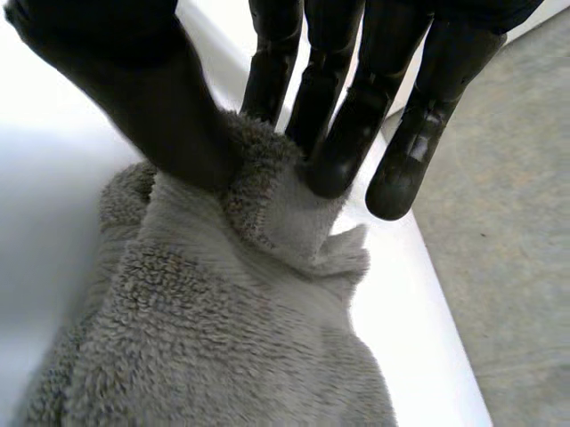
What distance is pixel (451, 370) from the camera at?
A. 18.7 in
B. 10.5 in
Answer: A.
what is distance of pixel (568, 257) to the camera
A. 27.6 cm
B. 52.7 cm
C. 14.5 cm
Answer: B.
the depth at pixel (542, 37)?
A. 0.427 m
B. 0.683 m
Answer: B.
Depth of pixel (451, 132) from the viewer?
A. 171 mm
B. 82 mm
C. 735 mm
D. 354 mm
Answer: C.
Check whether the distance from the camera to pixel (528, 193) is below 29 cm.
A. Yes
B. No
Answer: B.
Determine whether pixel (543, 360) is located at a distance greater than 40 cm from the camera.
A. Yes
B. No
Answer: A.
